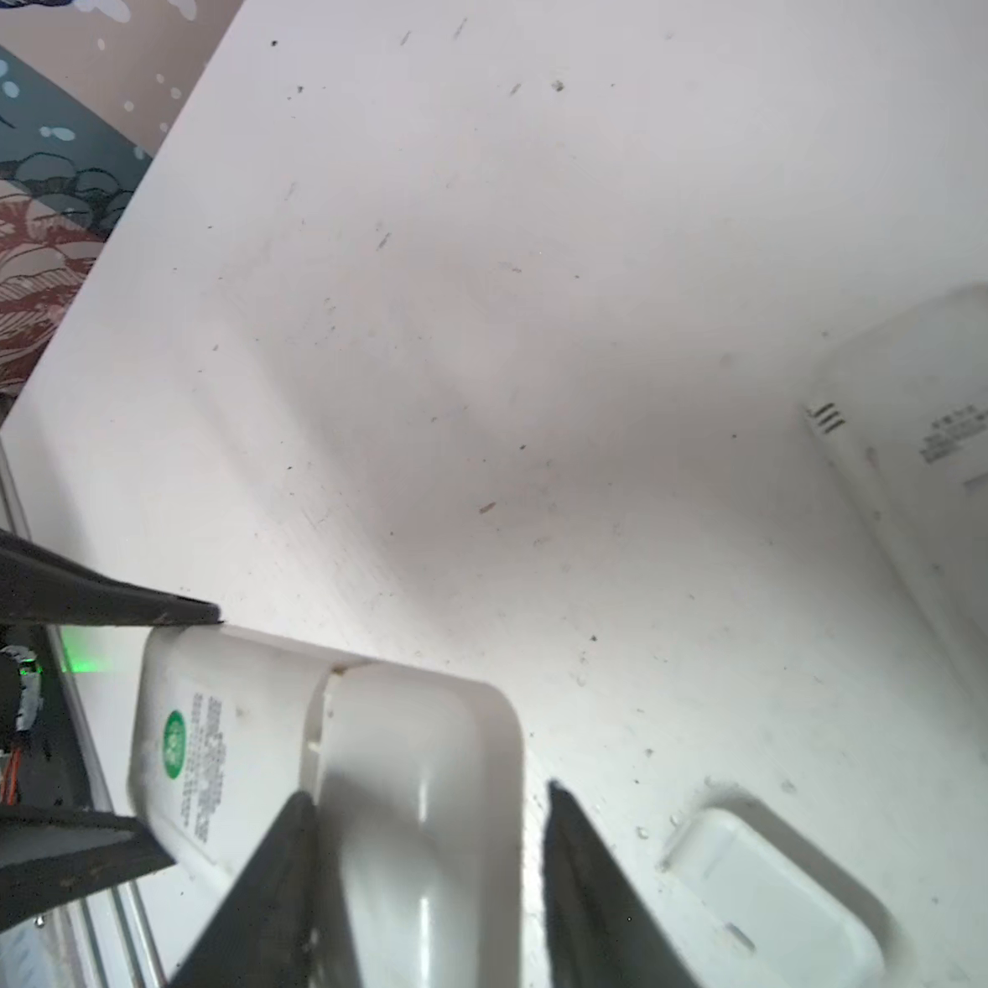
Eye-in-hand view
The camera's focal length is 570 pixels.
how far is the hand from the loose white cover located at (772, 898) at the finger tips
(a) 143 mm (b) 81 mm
a
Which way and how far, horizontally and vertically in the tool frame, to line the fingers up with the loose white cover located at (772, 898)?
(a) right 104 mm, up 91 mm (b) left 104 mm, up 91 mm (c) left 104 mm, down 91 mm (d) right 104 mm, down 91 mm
d
